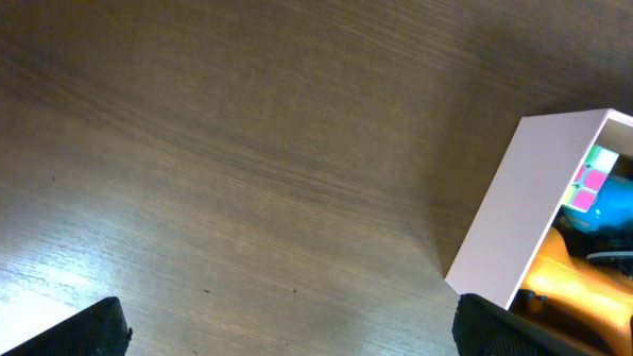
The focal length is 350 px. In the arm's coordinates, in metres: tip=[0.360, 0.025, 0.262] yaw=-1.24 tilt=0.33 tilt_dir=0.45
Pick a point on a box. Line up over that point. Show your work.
Box: at (555, 137)
Spot straight below the gripper: (305, 192)
Error right in the picture: about 0.211 m
Error up in the picture: about 0.060 m
Picture right, in the arm's axes = (cos(yaw), sin(yaw)) = (cos(-1.24), sin(-1.24)) = (0.325, -0.946)
Picture up, in the arm's axes = (-sin(yaw), cos(yaw)) = (0.946, 0.325)
Move = error right * picture right + error up * picture up = 0.211 * (0.325, -0.946) + 0.060 * (0.946, 0.325) = (0.125, -0.180) m
Goal = tip + move = (0.360, 0.025) + (0.125, -0.180) = (0.485, -0.155) m
Distance to move = sqrt(0.125^2 + (-0.180)^2) = 0.219 m
Already lined up (within 0.02 m)? 0.219 >= 0.02, so no
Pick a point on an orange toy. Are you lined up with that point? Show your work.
Orange toy: at (594, 298)
Spot straight below the gripper: (305, 192)
Error right in the picture: about 0.261 m
Error up in the picture: about -0.081 m
Picture right, in the arm's axes = (cos(yaw), sin(yaw)) = (cos(-1.24), sin(-1.24)) = (0.325, -0.946)
Picture up, in the arm's axes = (-sin(yaw), cos(yaw)) = (0.946, 0.325)
Move = error right * picture right + error up * picture up = 0.261 * (0.325, -0.946) + (-0.081) * (0.946, 0.325) = (0.008, -0.273) m
Goal = tip + move = (0.360, 0.025) + (0.008, -0.273) = (0.368, -0.248) m
Distance to move = sqrt(0.008^2 + (-0.273)^2) = 0.273 m
Lined up (within 0.02 m)? 0.273 >= 0.02, so no
